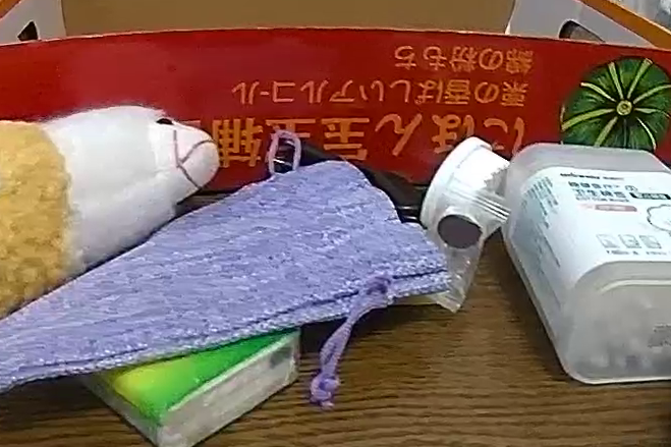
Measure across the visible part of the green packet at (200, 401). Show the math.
Actual size: about 2.2 cm
Endpoints: (189, 353), (209, 436)
Apparent size = sqrt((209 - 189)^2 + (436 - 353)^2) = 85 px
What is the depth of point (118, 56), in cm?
25.5
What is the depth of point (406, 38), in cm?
28.2
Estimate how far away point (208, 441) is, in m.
0.191
